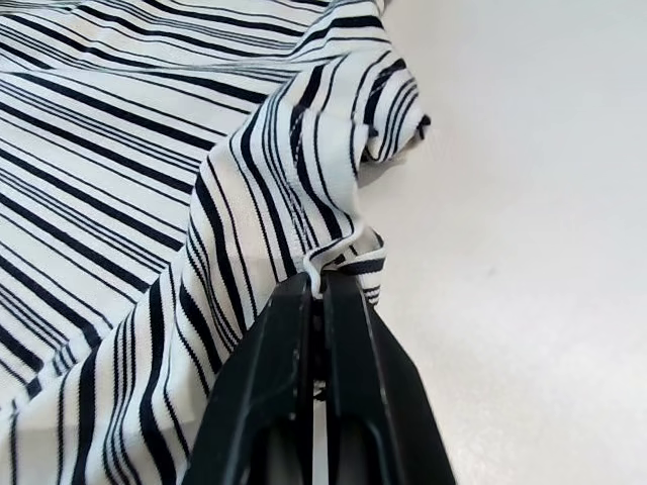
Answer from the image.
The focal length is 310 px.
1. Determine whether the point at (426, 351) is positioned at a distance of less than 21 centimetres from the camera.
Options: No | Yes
Yes
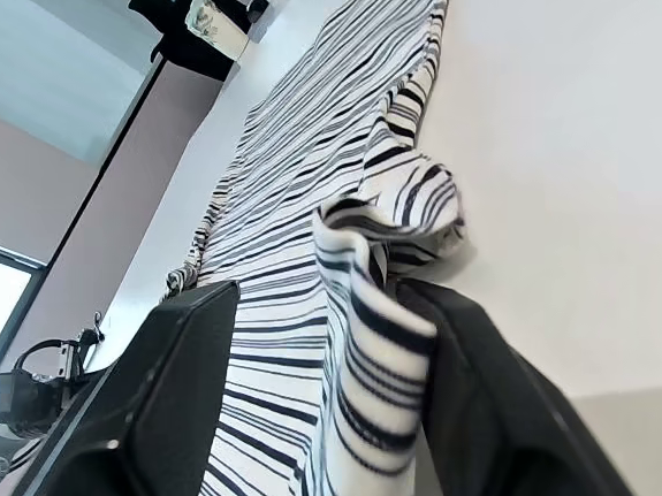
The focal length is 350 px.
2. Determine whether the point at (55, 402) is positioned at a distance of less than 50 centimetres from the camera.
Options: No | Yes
Yes
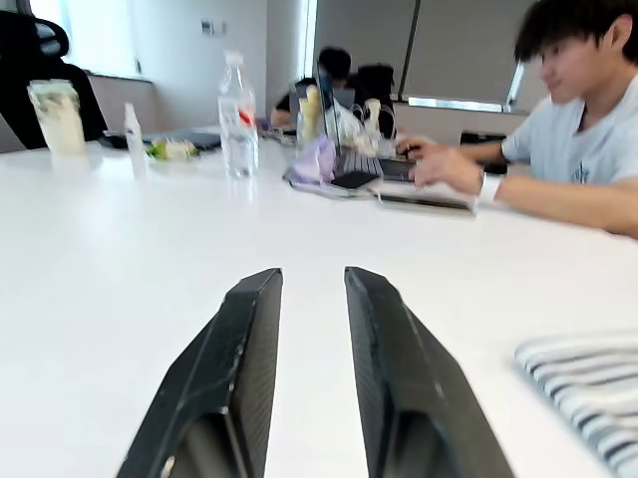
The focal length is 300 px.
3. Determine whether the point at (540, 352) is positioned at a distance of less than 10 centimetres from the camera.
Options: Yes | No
No
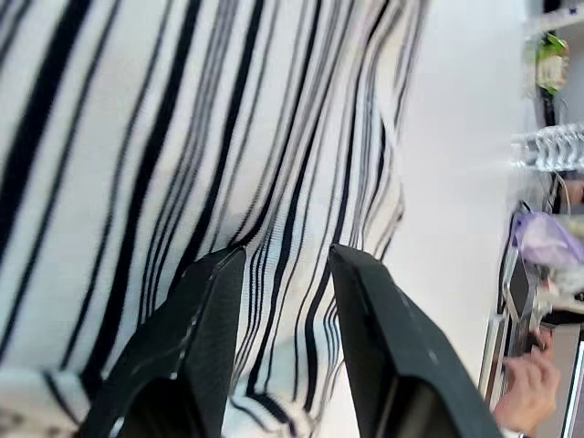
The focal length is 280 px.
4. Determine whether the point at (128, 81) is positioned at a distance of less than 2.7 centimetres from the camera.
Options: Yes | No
No
